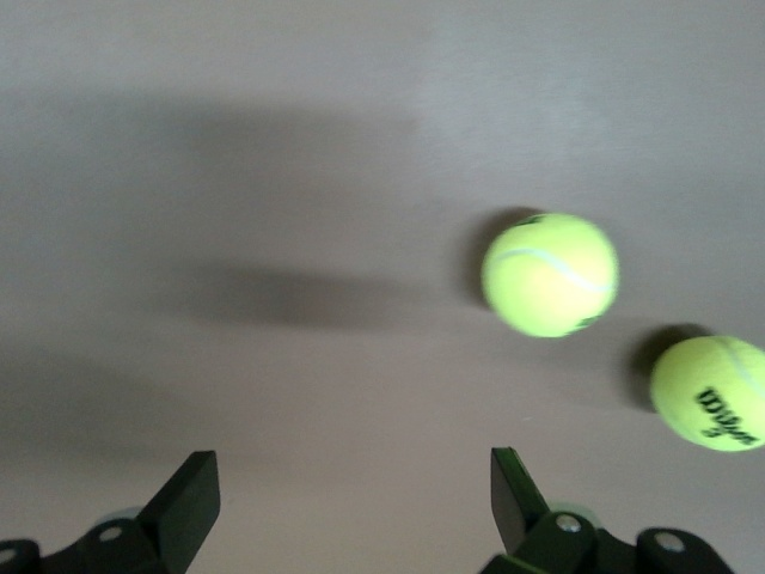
[request] What is the depth gap between the gripper fingertips and the yellow-green tennis ball at <551, 269>, along the approach direction only? (in inches) No need to be exact.
[reply] 3 inches
[request] Would you say the end effector should go up or down, in its camera view, to point directly at the yellow-green tennis ball at <551, 269>?
[reply] up
[request] I need to center on the yellow-green tennis ball at <551, 269>. Shift left or right?
[reply] right
